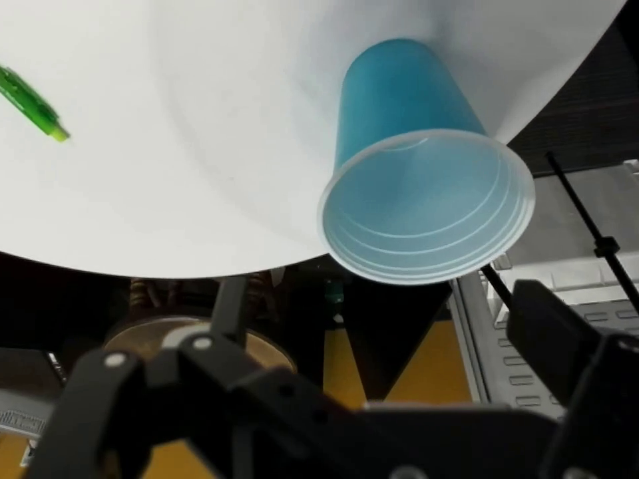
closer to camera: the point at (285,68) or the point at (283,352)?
point at (285,68)
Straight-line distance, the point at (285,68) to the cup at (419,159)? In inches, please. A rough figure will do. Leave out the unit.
4
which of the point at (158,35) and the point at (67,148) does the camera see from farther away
point at (67,148)
